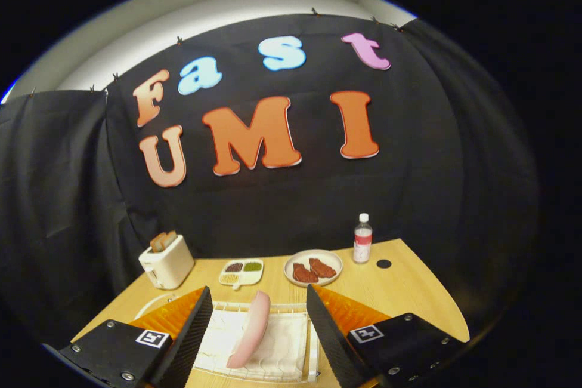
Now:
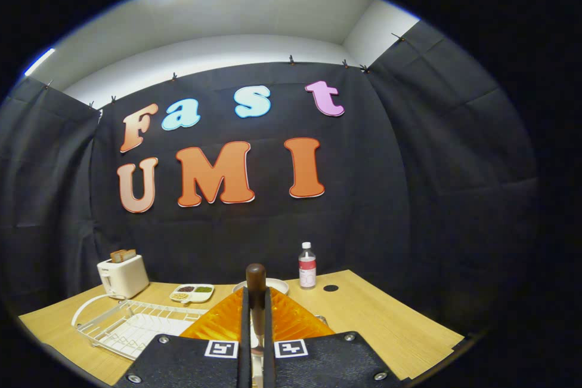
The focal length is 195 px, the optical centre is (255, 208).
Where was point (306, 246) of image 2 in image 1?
[363, 218]
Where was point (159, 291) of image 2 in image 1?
[206, 272]
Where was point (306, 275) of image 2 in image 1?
[361, 250]
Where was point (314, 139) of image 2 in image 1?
[363, 93]
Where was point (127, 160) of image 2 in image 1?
[147, 133]
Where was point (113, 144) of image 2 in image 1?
[128, 119]
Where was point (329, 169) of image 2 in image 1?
[382, 128]
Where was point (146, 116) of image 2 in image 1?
[157, 84]
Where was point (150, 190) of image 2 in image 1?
[180, 160]
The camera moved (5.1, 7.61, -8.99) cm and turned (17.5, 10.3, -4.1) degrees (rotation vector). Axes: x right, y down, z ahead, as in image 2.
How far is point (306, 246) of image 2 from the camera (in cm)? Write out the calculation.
Same point in image 1: (363, 218)
Lens distortion: too large to triangulate
Depth ≈ 62.0 cm
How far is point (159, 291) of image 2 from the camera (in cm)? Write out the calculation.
Same point in image 1: (206, 272)
Lens distortion: too large to triangulate
Depth ≈ 62.4 cm
